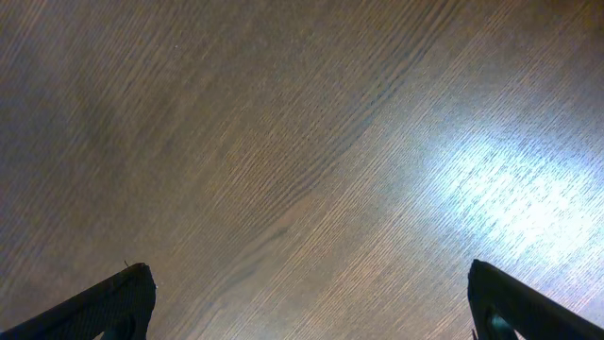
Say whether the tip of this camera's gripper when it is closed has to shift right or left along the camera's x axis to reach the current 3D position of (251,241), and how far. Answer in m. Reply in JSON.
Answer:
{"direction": "left", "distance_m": 0.044}

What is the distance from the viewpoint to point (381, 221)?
0.938ft

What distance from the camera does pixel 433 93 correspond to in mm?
268

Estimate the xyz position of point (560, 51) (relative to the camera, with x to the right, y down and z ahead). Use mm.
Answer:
(227, -102, 264)

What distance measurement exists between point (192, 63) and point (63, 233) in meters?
0.20

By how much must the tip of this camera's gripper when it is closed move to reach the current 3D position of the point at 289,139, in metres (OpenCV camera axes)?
(-0.009, -0.061, 0.177)

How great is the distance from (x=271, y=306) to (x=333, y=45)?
0.813 ft

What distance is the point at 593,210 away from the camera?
28.9 cm

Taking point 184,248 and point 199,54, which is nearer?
point 199,54

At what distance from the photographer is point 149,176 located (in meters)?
0.28

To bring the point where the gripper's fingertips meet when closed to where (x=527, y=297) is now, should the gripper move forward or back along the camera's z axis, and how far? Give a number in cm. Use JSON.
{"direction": "back", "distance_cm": 2.6}

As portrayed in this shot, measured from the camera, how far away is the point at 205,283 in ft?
0.96

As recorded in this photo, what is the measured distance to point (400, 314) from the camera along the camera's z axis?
30.2 cm

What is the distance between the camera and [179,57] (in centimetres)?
25.9

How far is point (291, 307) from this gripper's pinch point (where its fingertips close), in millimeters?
226

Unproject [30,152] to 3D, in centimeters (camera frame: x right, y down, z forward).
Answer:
(-23.9, -1.4, 27.0)

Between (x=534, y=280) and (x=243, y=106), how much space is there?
1.073 ft

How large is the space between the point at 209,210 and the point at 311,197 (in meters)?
0.09

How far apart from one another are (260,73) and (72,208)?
0.21 metres

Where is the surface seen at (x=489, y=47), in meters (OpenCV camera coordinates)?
(0.164, -0.105, 0.262)

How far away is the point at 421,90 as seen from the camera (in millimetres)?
267

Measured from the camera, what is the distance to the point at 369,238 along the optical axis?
0.946ft

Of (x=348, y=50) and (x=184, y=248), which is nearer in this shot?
(x=348, y=50)

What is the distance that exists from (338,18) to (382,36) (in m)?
0.04
